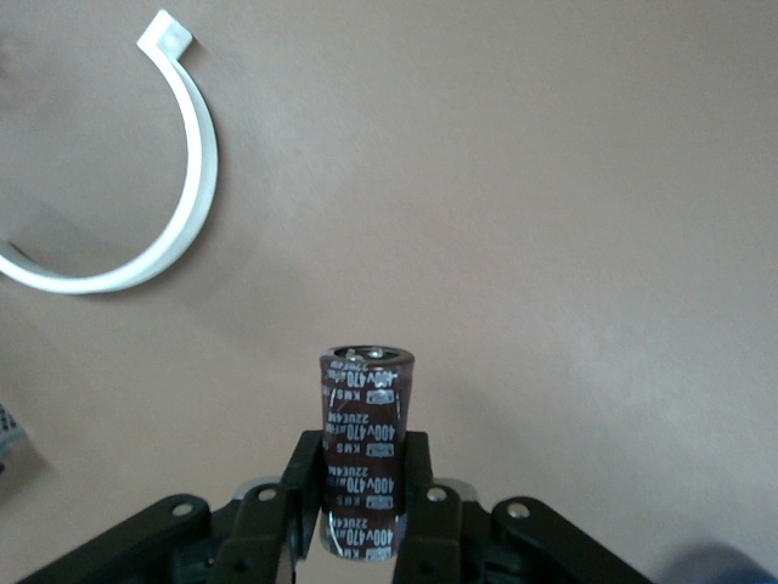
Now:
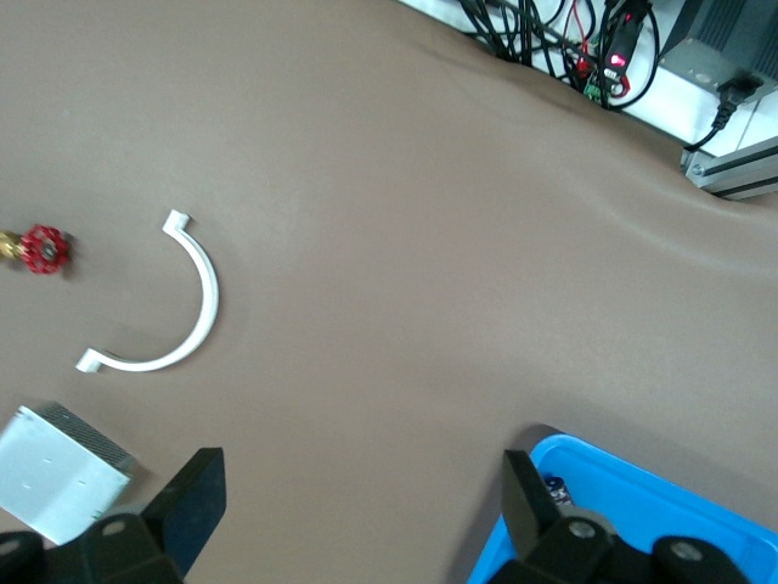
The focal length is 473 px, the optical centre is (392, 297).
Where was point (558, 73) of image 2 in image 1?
out of view
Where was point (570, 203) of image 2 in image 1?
out of view
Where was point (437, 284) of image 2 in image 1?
[605, 253]
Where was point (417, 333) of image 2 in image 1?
[549, 335]
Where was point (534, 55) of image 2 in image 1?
out of view
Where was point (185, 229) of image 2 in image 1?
[180, 58]
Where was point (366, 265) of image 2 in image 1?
[486, 192]
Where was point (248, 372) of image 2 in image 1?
[239, 335]
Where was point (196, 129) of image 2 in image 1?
out of view
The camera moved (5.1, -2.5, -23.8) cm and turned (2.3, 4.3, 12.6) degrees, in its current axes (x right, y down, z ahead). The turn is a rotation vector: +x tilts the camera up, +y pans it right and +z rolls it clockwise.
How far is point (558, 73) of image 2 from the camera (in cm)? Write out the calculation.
In image 1: out of view, so can't triangulate
Depth ≈ 53.3 cm
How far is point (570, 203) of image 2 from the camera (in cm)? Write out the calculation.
In image 1: out of view, so can't triangulate
Depth ≈ 54.2 cm
